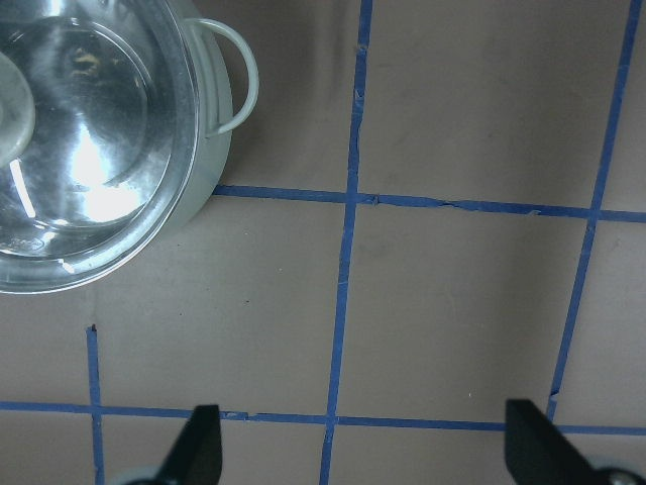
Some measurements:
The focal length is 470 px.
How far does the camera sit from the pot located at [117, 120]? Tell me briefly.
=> 37.0 centimetres, roughly.
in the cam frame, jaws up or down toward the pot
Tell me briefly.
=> Shift up.
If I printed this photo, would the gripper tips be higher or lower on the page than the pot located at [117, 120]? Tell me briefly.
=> In the photo, the gripper tips appear lower than the pot located at [117, 120].
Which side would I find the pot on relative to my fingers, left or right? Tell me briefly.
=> Easy: left.
